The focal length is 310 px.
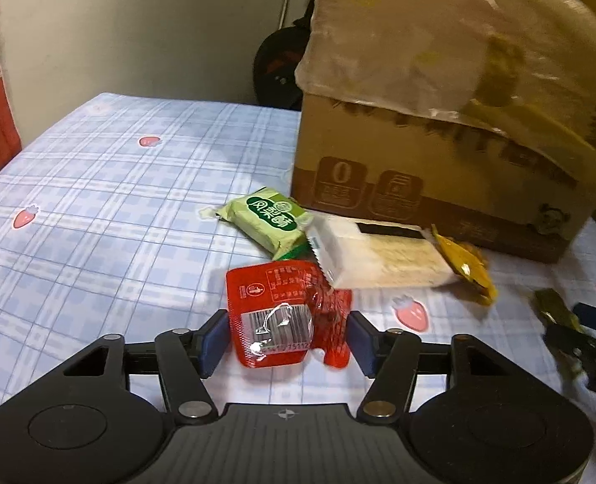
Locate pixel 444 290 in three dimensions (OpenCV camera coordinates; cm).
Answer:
(10.9, 3.6, 21.4)

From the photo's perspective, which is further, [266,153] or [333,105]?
[266,153]

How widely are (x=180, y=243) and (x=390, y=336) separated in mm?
161

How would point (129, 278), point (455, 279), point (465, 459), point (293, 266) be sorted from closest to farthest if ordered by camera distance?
point (465, 459) < point (293, 266) < point (129, 278) < point (455, 279)

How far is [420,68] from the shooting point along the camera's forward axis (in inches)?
6.10

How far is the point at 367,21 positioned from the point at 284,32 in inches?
45.94

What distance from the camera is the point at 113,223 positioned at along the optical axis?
215 mm

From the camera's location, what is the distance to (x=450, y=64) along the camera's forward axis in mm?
149

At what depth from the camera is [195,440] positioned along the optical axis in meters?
0.048

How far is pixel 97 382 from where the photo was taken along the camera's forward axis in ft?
0.194

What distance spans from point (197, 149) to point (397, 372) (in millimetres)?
300

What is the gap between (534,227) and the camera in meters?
0.224

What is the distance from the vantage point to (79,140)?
303mm

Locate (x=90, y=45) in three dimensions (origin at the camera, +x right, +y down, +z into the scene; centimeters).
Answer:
(-66.2, -63.4, 68.9)

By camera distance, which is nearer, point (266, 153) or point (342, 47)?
point (342, 47)

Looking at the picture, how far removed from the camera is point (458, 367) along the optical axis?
0.074m

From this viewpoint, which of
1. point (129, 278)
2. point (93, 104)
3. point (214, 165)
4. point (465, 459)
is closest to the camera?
point (465, 459)

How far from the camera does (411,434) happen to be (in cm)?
5.0

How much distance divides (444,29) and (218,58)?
1276 millimetres

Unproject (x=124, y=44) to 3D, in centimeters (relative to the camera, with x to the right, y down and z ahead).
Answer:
(-58.7, -67.4, 78.8)

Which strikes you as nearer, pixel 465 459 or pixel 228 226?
pixel 465 459

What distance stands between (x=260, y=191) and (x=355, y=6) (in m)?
0.157

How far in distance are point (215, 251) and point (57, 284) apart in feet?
0.385
